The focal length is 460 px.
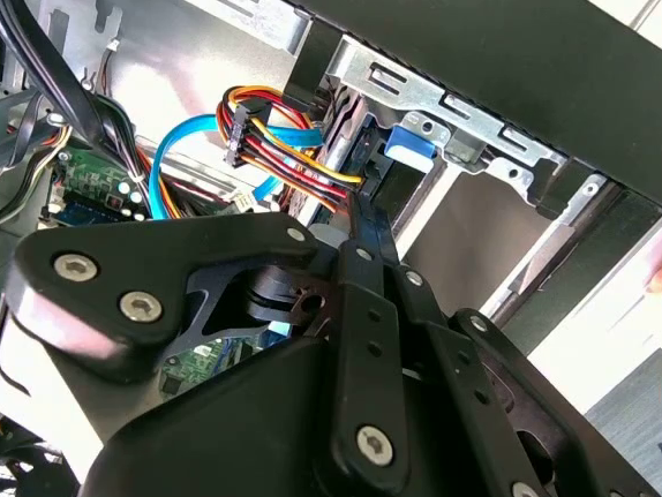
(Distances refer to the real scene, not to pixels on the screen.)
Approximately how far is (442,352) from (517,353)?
0.104ft

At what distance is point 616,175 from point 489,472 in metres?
0.117

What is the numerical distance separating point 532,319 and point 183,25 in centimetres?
25.6

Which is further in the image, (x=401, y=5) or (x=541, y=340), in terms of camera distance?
(x=541, y=340)

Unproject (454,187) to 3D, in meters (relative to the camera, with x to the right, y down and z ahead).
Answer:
(0.082, -0.041, 0.304)

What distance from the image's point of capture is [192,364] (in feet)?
1.309

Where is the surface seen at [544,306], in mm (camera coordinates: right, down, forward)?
(80, 21, 170)

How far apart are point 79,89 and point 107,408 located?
164mm

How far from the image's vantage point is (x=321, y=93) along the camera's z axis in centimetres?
27.0

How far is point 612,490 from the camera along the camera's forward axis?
0.082 metres

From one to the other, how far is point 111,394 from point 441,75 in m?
0.115

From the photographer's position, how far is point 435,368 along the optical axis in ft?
0.300

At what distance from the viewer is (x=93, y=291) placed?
0.069m

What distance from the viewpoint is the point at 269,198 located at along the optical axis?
271 mm

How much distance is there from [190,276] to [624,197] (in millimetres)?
140

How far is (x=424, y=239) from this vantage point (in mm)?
319

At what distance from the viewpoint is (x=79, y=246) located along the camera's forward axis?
0.247ft

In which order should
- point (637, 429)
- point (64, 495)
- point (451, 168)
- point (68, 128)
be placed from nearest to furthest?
1. point (451, 168)
2. point (68, 128)
3. point (64, 495)
4. point (637, 429)

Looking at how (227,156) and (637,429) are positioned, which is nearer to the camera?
(227,156)

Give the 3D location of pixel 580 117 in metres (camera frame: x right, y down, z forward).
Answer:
(0.074, -0.039, 0.136)

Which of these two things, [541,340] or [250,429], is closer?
[250,429]

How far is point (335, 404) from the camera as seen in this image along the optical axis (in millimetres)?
68

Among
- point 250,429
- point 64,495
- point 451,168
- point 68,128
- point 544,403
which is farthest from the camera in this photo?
point 64,495
